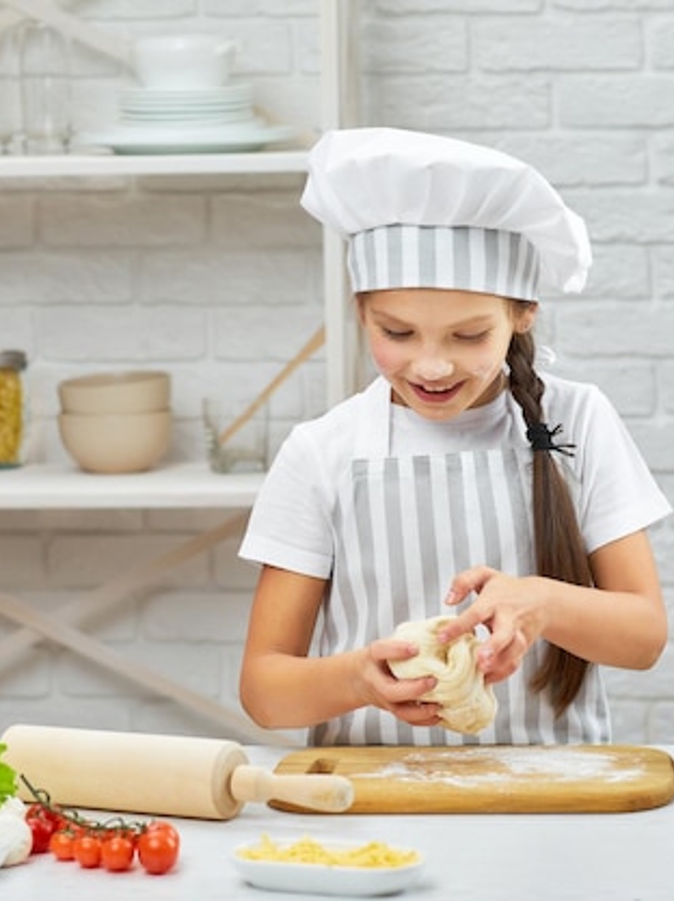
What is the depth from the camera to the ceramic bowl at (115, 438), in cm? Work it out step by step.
Edge pixels: (61, 442), (171, 439)
Physical span parallel to the image plane ≈ 13.5 cm
Span in pixels = √((171 - 61)² + (442 - 439)²) = 110 px
Focal length ≈ 3490 px
Distance = focal length × physical span / span in pixels = 3490 × 13.5 / 110 = 428.3 cm
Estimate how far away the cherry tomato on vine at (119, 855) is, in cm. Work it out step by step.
Edge pixels: (117, 833), (117, 872)
Physical span parallel to the image plane ≈ 3.3 cm
Span in pixels = 872 - 833 = 39 px
Distance = focal length × physical span / span in pixels = 3490 × 3.3 / 39 = 295.3 cm
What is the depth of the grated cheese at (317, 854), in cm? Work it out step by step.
Edge pixels: (239, 850), (418, 857)
Physical span parallel to the image plane ≈ 14.5 cm
Span in pixels = √((418 - 239)² + (857 - 850)²) = 179 px
Distance = focal length × physical span / span in pixels = 3490 × 14.5 / 179 = 282.7 cm
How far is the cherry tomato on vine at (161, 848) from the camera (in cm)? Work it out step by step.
Edge pixels: (158, 820), (158, 875)
Physical span parallel to the image plane ≈ 4.5 cm
Span in pixels = 875 - 820 = 55 px
Distance = focal length × physical span / span in pixels = 3490 × 4.5 / 55 = 285.5 cm
